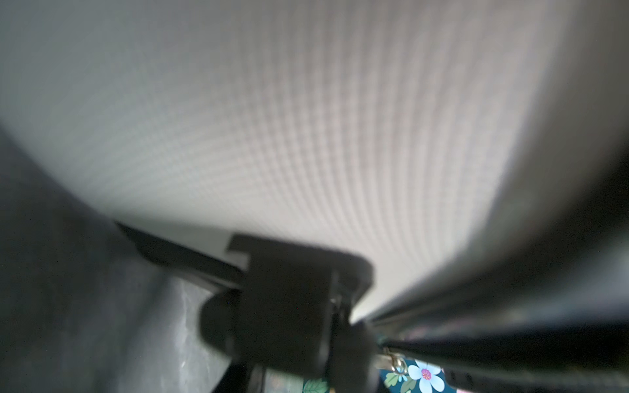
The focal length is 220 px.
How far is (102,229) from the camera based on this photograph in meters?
0.069

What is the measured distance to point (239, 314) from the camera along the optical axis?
64mm

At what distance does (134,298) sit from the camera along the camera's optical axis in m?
0.079

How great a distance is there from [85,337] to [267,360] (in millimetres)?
55

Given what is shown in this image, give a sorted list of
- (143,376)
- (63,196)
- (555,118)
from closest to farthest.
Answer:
(555,118), (63,196), (143,376)

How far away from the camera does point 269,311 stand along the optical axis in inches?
2.45

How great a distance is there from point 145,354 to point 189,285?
0.095ft

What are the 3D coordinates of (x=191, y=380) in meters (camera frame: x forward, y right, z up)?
(0.112, -0.057, -0.088)

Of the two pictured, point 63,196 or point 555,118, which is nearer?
point 555,118

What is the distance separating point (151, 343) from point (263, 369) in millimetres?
55

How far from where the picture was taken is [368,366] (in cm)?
6.6

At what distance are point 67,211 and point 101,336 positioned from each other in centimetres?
3.8

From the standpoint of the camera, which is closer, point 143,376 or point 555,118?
point 555,118

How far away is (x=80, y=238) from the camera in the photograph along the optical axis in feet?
0.205

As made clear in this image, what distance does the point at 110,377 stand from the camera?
0.235ft

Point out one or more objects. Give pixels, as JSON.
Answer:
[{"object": "luggage", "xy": [306, 119]}, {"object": "black zipper band", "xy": [510, 299]}, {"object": "black block", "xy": [286, 306]}]

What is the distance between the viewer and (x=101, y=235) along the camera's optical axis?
68 mm

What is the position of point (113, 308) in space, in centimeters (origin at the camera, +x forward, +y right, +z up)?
(7.2, -6.2, -3.4)
